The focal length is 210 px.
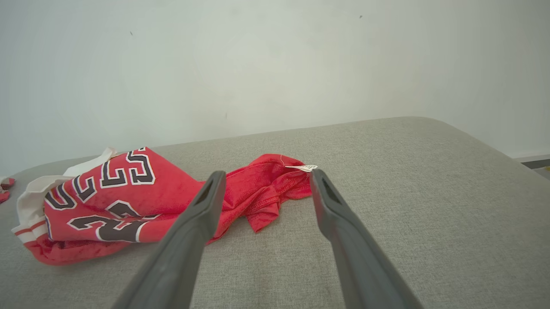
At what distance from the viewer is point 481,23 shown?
514 mm

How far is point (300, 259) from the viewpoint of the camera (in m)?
0.194

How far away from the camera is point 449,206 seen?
0.224 m

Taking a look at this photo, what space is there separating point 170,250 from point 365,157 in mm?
304

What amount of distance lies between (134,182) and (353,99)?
0.569 metres

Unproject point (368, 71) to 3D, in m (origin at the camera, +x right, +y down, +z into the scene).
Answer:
(0.255, -0.222, 0.570)

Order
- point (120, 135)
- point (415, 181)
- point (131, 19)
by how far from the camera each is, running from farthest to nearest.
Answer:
point (120, 135), point (131, 19), point (415, 181)

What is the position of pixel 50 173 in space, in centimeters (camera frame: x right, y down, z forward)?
(-47.6, 4.4, 42.7)

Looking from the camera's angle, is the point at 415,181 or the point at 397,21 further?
the point at 397,21

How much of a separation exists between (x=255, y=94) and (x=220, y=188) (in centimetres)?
53.1

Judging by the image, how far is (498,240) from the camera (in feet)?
0.608

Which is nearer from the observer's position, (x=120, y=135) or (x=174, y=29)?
(x=174, y=29)

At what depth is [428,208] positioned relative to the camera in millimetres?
224

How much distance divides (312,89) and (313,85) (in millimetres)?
11

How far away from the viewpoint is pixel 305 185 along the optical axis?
0.254 metres

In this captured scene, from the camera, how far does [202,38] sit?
1.738 ft

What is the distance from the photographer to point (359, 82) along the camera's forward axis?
22.97 inches

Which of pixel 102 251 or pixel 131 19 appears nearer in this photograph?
pixel 102 251

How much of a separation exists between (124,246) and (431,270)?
11.25 inches

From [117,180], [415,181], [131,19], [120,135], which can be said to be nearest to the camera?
[117,180]

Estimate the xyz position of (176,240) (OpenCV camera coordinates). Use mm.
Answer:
(-32, 29, 69)

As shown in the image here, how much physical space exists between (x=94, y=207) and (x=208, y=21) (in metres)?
0.483

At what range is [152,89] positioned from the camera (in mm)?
587
